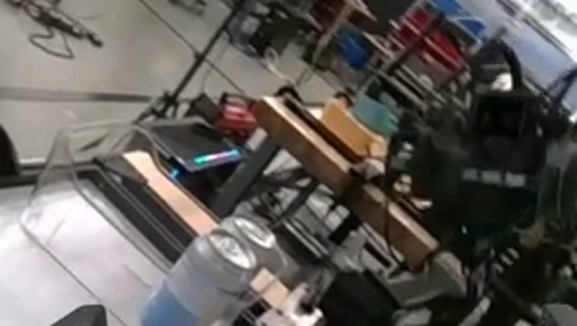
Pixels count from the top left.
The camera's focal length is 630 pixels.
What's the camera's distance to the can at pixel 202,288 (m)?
0.58 m
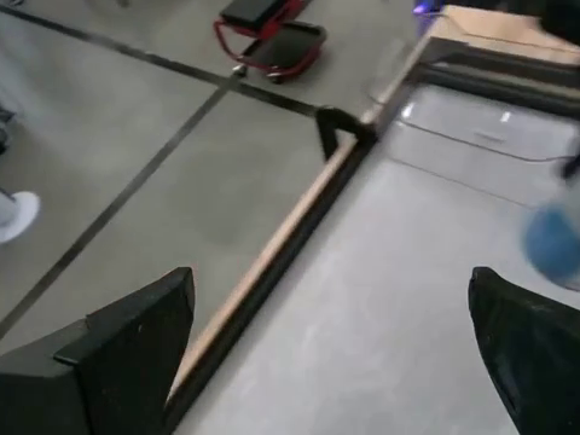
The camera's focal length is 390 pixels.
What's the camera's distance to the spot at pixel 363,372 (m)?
0.39 m
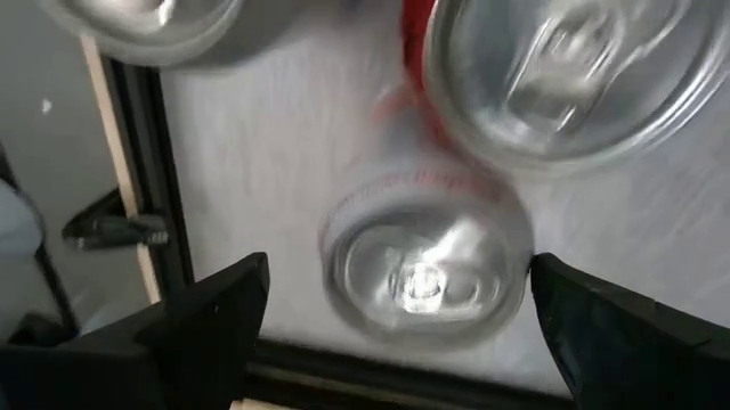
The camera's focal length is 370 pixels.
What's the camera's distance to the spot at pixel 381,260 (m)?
0.11 m
